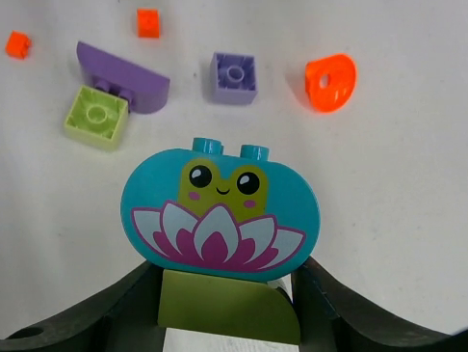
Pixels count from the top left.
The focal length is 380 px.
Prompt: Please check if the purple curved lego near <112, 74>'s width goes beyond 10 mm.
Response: yes

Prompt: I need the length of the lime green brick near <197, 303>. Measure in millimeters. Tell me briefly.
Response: About 44 mm, I think.

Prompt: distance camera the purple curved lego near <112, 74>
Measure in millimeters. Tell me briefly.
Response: 248 mm from the camera.

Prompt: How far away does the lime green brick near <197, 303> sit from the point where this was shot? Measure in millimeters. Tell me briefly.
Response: 122 mm, roughly.

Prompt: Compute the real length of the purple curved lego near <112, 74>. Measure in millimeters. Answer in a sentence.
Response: That's around 58 mm.

